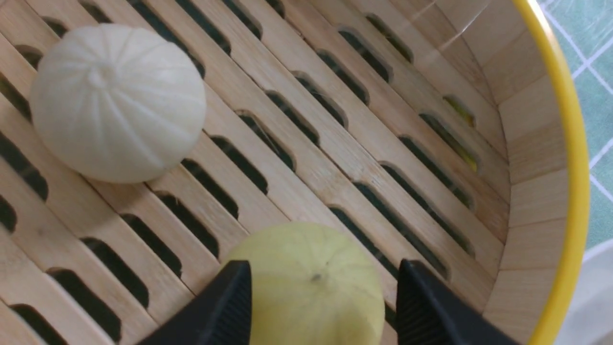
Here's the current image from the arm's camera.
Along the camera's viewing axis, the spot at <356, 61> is 18.5cm out.
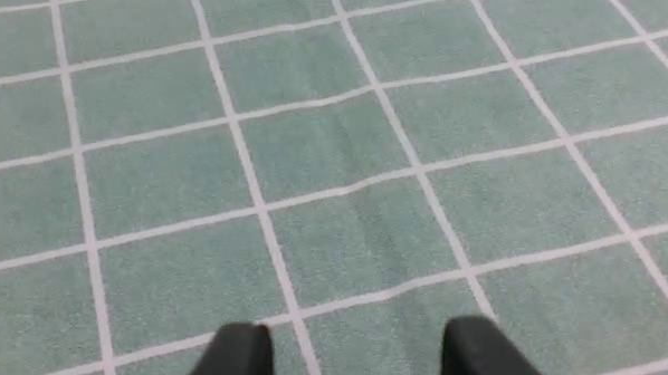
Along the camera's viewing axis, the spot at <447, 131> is 31.2cm out.
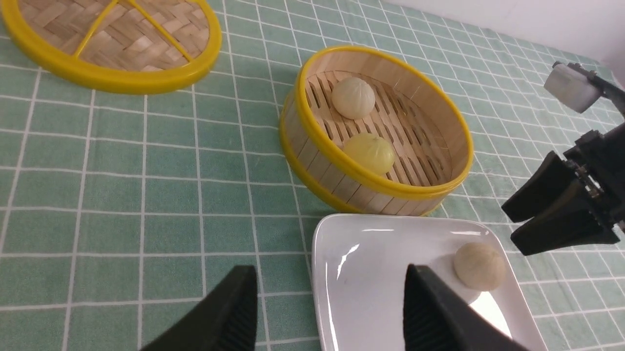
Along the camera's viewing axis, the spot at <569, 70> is 34.6cm out.
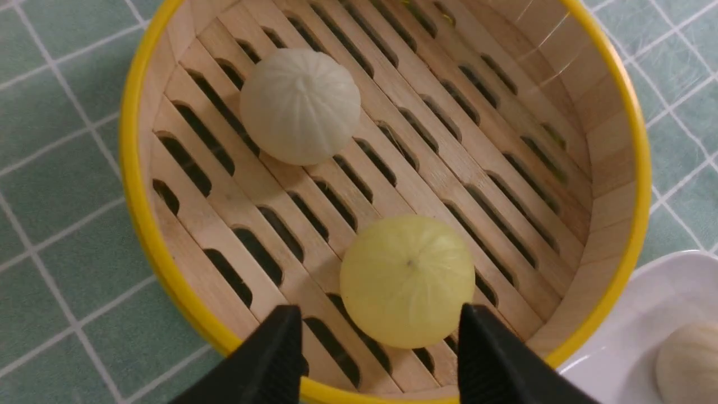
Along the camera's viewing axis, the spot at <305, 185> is 23.4cm out.
